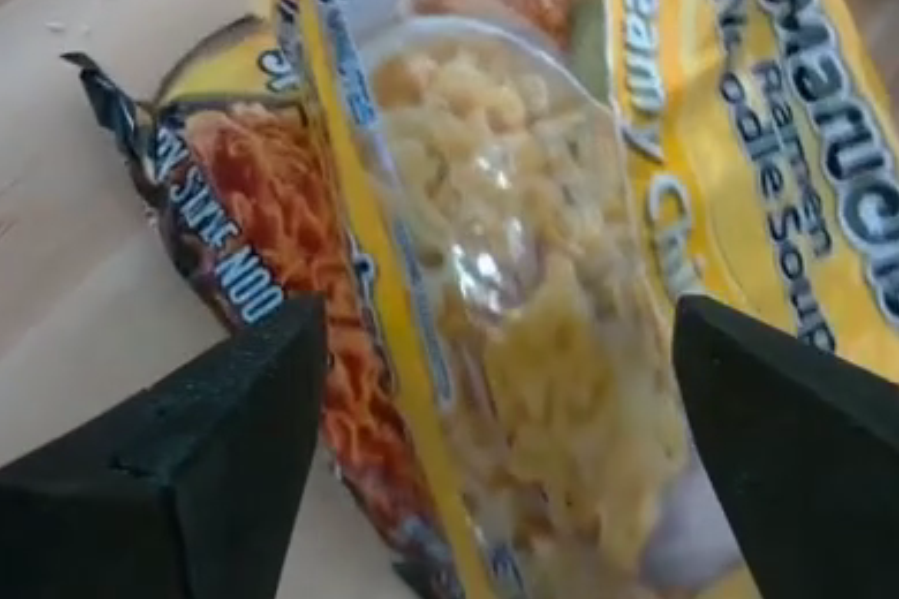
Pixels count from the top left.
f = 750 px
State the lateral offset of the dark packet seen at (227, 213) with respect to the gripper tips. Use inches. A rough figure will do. left by 2 inches
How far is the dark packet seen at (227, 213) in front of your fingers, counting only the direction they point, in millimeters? ~19 millimeters
